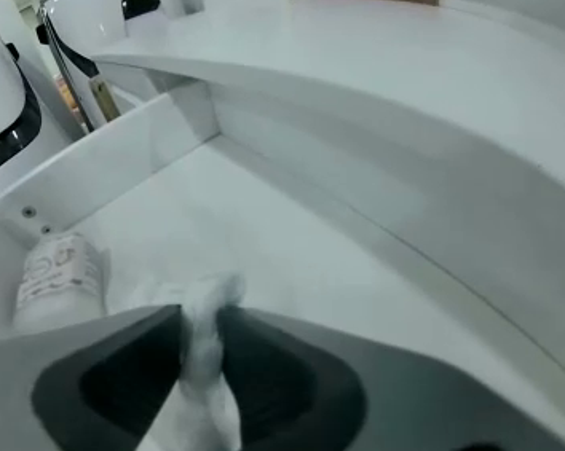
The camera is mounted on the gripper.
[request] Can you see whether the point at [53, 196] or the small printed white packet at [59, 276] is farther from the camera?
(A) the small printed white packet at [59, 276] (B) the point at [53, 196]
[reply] (B)
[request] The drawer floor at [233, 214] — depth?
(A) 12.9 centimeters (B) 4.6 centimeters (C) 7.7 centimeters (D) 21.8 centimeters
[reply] (D)
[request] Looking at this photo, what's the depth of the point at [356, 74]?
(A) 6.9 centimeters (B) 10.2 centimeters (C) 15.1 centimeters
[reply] (B)
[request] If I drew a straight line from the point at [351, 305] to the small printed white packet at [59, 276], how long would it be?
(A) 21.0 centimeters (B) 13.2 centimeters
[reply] (A)
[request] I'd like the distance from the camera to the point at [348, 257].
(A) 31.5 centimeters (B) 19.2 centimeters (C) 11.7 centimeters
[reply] (B)
